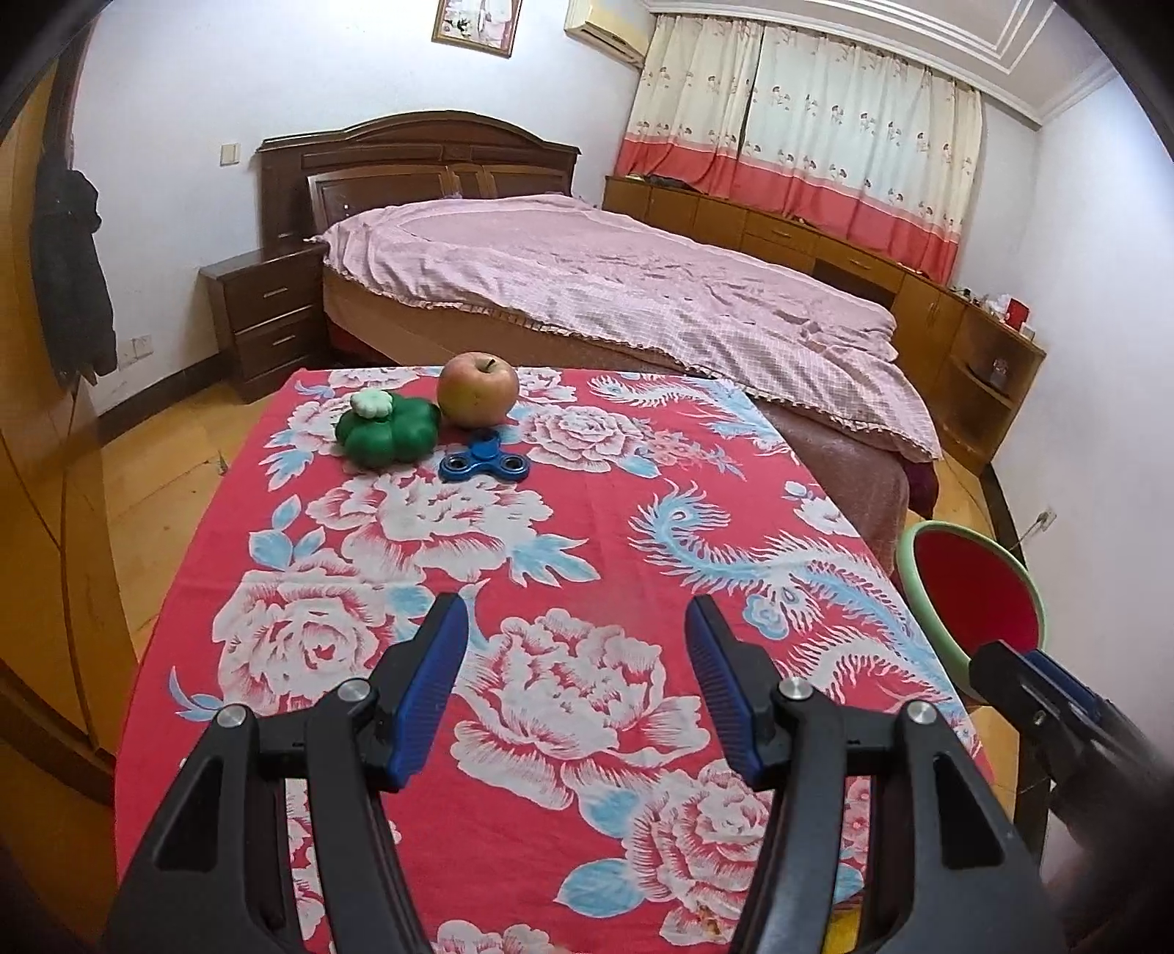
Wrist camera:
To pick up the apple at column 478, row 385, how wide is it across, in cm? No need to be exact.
Something like 7 cm.
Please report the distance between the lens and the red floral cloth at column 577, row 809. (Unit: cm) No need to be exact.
The red floral cloth at column 577, row 809 sits about 17 cm away.
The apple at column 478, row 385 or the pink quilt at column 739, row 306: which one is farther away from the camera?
The pink quilt.
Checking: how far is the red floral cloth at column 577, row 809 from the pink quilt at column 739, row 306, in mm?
It comes to 1225 mm.
